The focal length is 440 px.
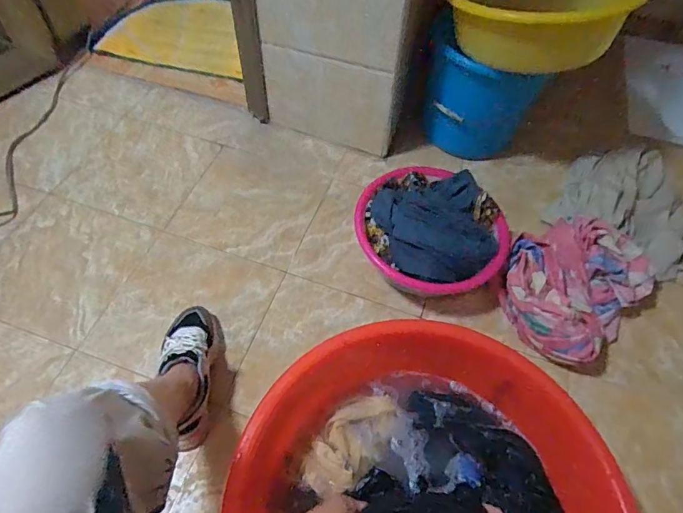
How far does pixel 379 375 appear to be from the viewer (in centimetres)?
76.7

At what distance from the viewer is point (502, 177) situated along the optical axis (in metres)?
1.107

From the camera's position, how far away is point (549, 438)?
0.681 meters

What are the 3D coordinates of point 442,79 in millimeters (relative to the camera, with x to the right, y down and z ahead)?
(239, -416, 1045)

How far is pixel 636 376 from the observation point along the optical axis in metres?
0.867

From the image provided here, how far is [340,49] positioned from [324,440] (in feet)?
2.604

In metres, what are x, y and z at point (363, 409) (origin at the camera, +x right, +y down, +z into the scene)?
(0.036, 0.256, 0.738)

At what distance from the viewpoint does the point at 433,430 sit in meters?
0.726

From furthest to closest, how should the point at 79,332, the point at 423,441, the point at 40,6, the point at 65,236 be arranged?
1. the point at 40,6
2. the point at 65,236
3. the point at 79,332
4. the point at 423,441

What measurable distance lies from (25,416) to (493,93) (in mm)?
1057

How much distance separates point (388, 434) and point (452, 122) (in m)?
0.761

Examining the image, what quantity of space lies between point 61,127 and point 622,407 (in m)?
1.373

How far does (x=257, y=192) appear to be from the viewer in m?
1.031

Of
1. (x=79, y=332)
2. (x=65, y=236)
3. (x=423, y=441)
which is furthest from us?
(x=65, y=236)

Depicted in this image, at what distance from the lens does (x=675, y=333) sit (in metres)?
0.913

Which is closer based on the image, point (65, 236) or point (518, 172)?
point (65, 236)

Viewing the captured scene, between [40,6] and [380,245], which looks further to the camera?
[40,6]

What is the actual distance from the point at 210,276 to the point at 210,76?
65.6 centimetres

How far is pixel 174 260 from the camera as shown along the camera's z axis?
0.925 meters

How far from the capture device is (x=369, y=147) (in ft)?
3.648

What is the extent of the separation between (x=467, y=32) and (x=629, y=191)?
0.555 metres

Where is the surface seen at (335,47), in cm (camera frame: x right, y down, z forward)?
(-1.4, -45.8, 96.6)
